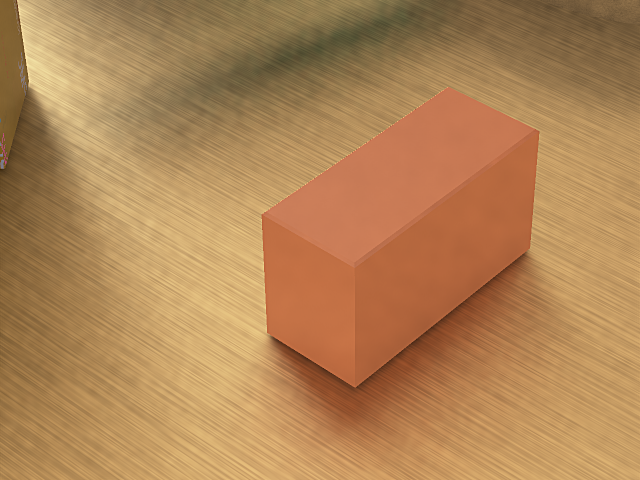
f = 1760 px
the spot at (x=63, y=76) compared to the spot at (x=437, y=114), nearer:
the spot at (x=437, y=114)
lens-to-block located at (x=398, y=233) distance:
0.540 metres
the spot at (x=26, y=303) depth (from camera):
0.596 metres
the spot at (x=363, y=213) depth:
0.547 metres
